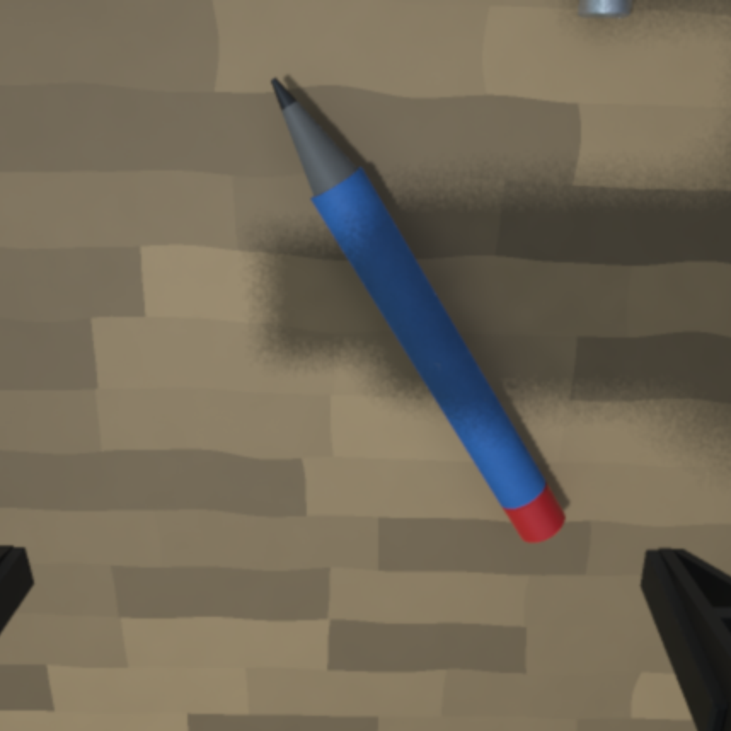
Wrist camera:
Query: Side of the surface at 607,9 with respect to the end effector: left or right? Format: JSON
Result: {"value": "right"}
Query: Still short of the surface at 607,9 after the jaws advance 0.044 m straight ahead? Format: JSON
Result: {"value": true}
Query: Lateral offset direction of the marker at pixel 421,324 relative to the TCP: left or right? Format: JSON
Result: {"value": "right"}
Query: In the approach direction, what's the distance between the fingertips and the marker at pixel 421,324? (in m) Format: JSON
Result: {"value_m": 0.102}
